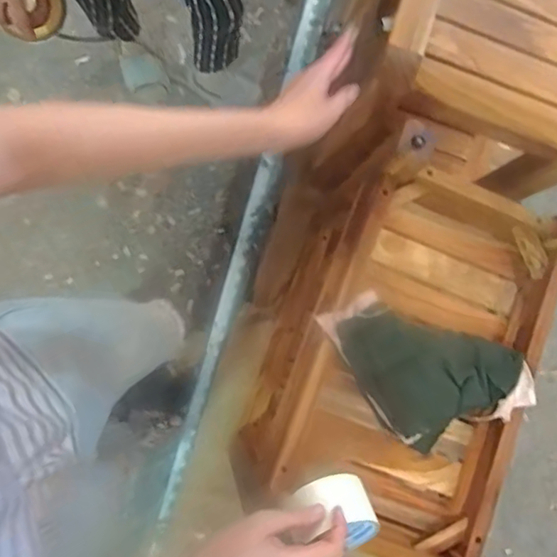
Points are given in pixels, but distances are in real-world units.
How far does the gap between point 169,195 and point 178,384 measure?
0.484m

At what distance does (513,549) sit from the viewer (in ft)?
4.824

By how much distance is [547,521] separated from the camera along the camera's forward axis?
1.480 meters

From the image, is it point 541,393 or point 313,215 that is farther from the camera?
point 541,393

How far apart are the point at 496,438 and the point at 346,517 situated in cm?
30.4

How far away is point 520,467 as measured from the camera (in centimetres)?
153.9

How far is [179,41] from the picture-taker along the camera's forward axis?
1511mm

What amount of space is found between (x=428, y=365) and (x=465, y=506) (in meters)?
0.190

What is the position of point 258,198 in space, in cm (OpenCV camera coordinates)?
(-4.1, -16.1, 110.9)

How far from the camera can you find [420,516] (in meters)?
0.716

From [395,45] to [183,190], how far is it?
2.877ft

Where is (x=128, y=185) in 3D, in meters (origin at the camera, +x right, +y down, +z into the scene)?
(-0.382, -0.237, 1.409)

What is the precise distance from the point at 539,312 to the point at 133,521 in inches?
37.32

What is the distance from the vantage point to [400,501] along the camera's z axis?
2.364 feet

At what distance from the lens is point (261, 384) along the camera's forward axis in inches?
40.48

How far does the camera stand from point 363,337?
692 mm

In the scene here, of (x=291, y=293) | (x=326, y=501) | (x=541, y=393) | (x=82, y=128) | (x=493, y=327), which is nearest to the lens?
(x=82, y=128)

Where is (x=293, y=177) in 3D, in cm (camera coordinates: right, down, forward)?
(2.9, -20.3, 111.3)

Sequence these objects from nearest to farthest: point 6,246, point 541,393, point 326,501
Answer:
point 326,501, point 6,246, point 541,393

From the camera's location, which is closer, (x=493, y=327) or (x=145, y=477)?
(x=493, y=327)

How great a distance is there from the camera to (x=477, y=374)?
692 millimetres

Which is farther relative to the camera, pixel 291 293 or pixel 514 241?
pixel 291 293

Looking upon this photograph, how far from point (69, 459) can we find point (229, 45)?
0.935 m
